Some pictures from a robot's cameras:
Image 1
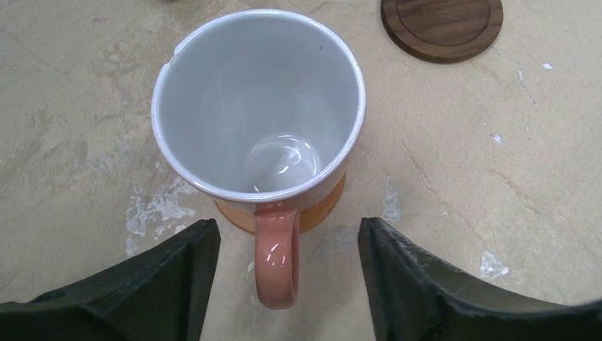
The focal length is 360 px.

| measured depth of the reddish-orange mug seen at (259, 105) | 19.7cm. |
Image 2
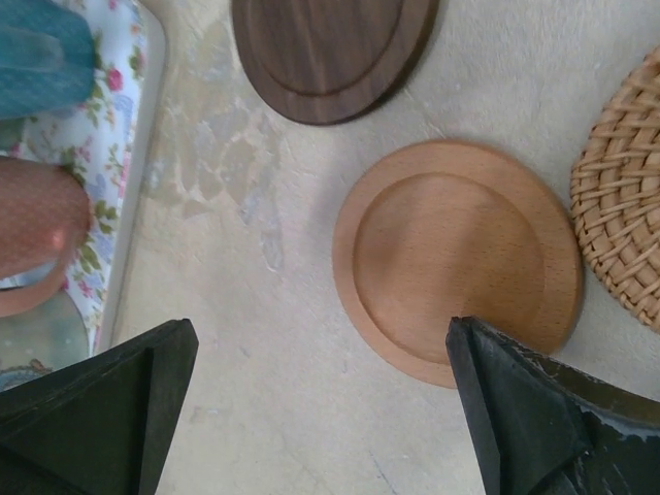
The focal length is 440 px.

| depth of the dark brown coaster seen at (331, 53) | 16.4cm. |
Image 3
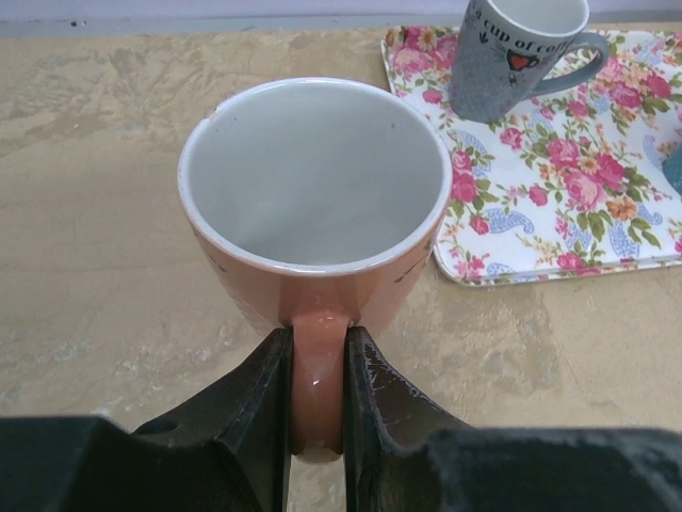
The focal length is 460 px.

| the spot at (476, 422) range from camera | 25.6cm. |
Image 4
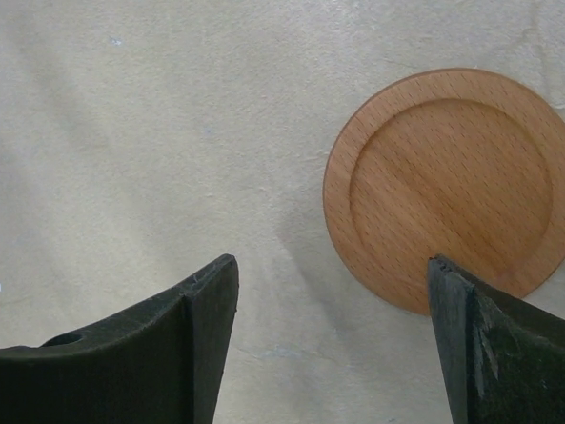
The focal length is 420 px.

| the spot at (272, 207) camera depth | 17.3cm. |
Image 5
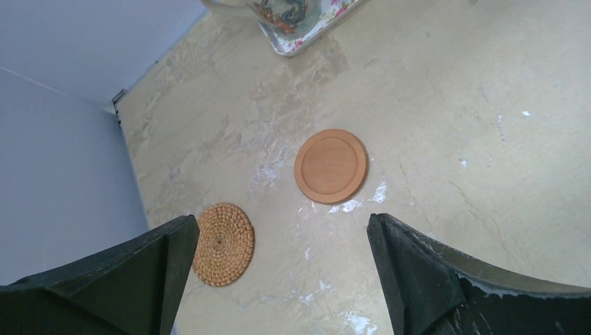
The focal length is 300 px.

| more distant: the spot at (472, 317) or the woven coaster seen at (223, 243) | The woven coaster seen at (223, 243). |
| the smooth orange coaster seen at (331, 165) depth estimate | 35.2cm. |
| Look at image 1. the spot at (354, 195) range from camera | 23.4cm. |
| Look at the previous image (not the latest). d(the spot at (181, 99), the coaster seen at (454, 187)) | 11.5cm. |
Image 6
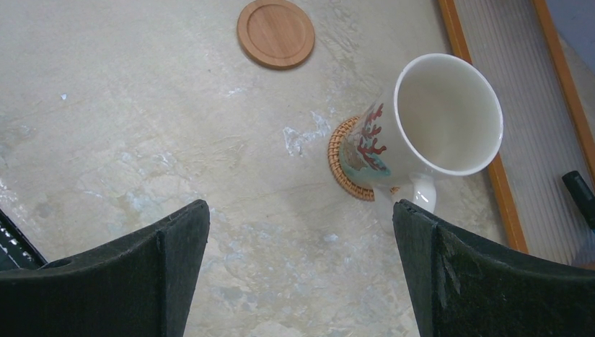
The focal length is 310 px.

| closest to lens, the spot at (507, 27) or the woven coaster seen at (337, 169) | The woven coaster seen at (337, 169). |
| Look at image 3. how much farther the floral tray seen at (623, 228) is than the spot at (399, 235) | 15.5cm. |
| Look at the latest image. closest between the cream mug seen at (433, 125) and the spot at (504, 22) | The cream mug seen at (433, 125). |
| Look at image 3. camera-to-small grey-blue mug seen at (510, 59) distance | 27.3cm. |
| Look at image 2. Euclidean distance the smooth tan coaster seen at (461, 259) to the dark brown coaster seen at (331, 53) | 8.9cm. |
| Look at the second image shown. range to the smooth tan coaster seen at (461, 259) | 15.2cm. |
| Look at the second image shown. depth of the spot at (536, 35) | 13.1cm. |
